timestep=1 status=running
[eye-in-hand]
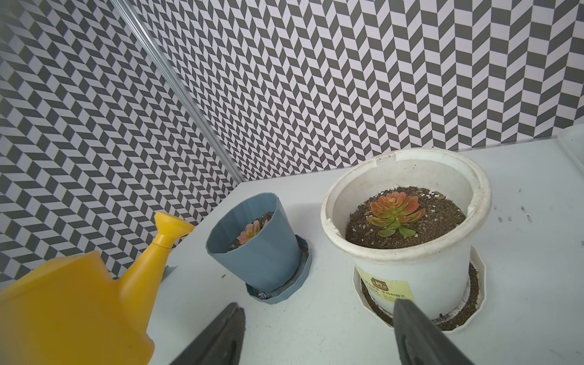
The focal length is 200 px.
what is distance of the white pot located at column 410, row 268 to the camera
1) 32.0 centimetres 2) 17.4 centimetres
2
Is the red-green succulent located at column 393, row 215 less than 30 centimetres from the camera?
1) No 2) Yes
2
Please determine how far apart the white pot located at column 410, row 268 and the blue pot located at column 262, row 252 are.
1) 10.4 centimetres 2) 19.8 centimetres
2
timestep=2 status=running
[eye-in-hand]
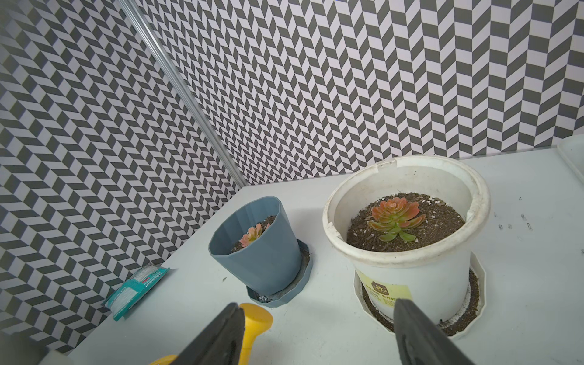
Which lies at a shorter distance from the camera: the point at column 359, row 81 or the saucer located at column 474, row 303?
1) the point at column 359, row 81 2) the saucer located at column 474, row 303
2
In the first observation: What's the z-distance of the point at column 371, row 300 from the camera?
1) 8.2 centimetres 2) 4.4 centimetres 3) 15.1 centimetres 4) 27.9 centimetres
4
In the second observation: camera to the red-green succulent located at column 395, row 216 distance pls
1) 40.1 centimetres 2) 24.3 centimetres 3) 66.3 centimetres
2
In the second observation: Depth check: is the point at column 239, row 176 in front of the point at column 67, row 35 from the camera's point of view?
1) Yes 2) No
2
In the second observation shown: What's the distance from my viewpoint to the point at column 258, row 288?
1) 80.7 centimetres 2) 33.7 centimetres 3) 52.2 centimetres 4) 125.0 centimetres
2
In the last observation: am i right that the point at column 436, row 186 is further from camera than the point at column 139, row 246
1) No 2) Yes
1
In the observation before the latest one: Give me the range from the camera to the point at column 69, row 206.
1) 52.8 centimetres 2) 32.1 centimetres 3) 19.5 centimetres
1
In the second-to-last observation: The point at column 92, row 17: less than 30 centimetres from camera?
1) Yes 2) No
2
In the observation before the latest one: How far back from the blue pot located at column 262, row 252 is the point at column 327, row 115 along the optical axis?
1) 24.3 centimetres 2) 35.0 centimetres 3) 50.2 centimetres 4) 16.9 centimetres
1
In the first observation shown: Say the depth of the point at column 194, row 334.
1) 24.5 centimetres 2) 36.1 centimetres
2
